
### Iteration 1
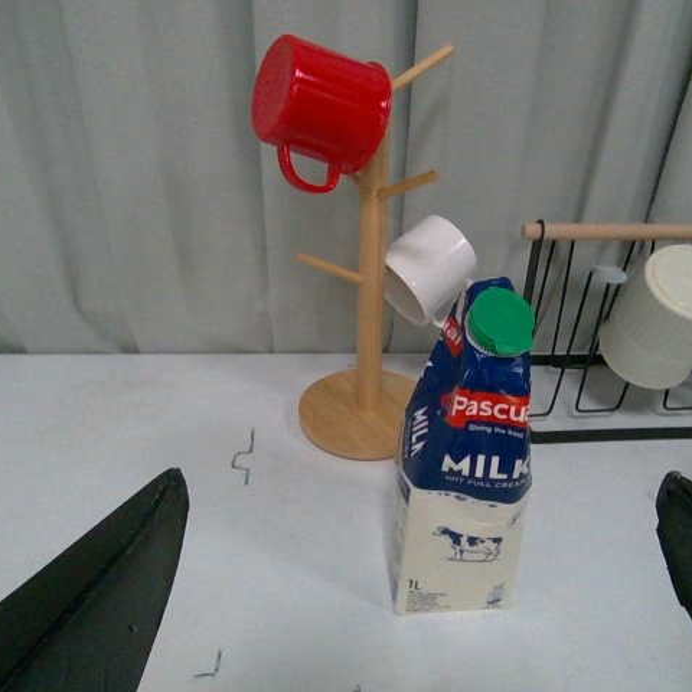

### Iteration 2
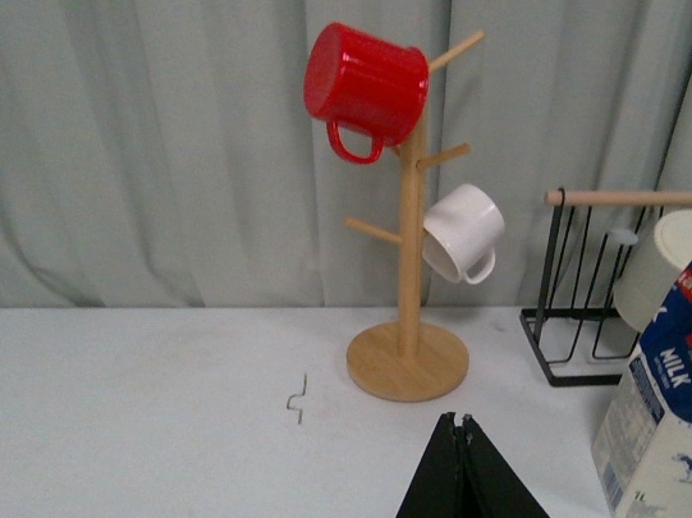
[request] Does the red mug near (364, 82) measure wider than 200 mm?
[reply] no
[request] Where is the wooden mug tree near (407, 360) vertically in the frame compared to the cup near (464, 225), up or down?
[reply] down
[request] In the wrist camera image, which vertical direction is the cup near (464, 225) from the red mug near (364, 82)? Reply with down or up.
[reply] down
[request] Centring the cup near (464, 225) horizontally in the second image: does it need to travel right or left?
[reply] left
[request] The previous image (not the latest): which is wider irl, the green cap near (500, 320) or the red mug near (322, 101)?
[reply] red mug
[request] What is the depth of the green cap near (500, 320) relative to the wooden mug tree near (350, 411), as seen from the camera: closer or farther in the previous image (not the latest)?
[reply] closer
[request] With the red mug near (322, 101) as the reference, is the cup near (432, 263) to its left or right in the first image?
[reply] right
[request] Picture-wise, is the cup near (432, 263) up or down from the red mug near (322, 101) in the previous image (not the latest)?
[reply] down
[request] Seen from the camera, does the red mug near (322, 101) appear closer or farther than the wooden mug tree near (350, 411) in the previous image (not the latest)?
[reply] closer
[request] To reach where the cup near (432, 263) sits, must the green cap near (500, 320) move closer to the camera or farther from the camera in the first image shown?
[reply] farther
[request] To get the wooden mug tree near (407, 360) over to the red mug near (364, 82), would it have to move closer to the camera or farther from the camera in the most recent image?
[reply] closer
